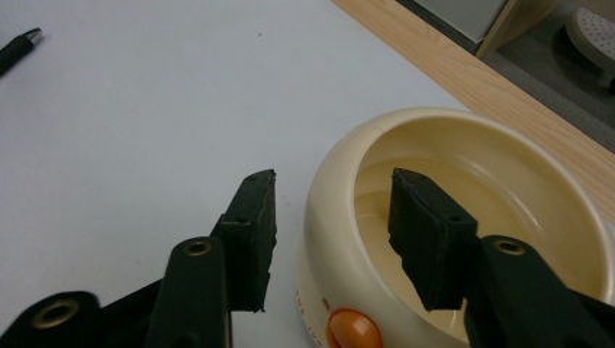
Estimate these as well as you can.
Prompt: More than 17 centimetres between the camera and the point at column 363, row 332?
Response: nope

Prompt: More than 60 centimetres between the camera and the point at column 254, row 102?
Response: nope

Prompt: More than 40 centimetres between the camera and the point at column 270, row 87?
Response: nope

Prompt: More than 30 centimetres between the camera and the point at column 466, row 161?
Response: nope

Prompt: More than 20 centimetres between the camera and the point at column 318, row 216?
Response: nope

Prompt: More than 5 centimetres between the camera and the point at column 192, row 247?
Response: yep

